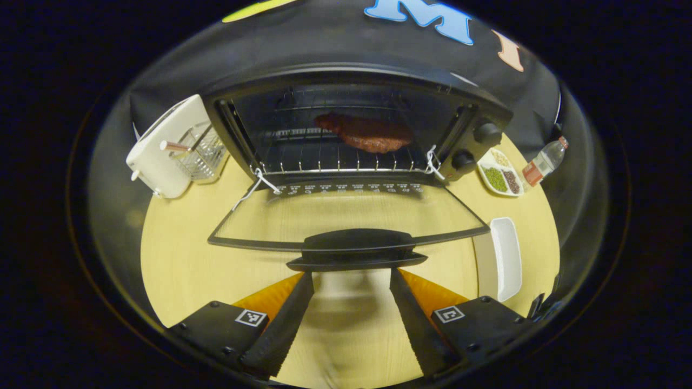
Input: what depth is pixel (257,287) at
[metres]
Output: Roughly 0.174m.
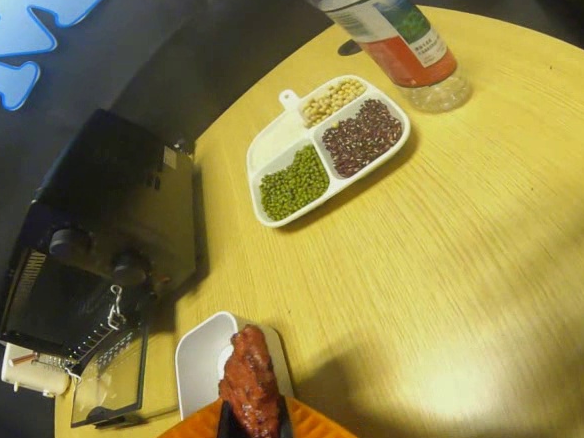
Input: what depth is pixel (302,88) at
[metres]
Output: Roughly 0.368m.
